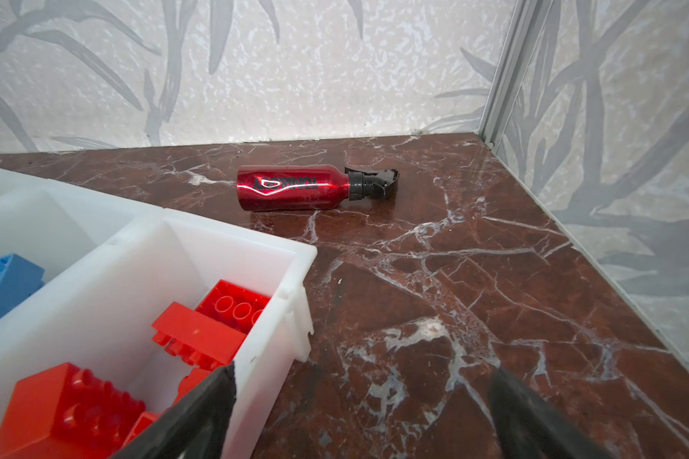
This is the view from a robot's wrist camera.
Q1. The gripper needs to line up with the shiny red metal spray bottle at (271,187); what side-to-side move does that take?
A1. Left by 8.8 centimetres.

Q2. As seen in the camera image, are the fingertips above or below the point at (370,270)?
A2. Below.

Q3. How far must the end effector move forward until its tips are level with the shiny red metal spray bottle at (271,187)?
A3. 20.4 centimetres.

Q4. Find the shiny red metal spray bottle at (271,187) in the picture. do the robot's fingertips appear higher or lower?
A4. Lower.

